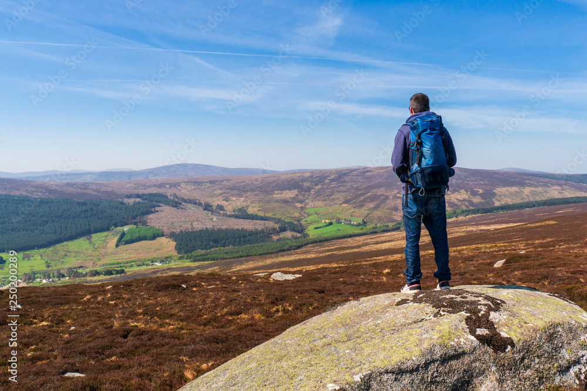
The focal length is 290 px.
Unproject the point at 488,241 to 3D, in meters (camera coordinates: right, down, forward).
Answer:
(43.17, 10.29, 63.50)

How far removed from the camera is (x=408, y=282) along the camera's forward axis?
7.74 meters

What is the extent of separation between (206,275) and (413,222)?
3524cm

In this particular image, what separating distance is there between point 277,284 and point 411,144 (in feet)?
81.2

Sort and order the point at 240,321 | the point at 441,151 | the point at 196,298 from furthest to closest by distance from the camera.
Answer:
1. the point at 196,298
2. the point at 240,321
3. the point at 441,151

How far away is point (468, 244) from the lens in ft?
209

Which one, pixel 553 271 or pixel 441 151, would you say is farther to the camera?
pixel 553 271

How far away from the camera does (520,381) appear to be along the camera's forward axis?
4.82 metres

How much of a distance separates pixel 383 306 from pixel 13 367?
568 inches

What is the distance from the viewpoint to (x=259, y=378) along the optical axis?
525cm

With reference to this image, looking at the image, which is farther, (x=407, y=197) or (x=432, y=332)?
(x=407, y=197)

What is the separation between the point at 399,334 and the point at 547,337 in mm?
2519

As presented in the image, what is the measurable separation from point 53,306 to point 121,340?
523 inches

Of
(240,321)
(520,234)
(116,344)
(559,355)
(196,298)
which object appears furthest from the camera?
(520,234)

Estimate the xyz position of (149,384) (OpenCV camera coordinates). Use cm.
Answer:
(-470, 619, 934)

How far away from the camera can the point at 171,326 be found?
16.8m

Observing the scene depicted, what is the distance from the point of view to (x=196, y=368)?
10.4 meters

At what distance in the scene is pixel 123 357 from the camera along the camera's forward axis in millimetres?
12281

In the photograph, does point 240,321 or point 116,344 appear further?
point 240,321

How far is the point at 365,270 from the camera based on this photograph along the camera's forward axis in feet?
112

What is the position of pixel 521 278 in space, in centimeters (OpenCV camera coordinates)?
(1514, 549, 1900)

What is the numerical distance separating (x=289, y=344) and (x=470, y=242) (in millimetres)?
75816

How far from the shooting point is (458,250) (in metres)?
47.8
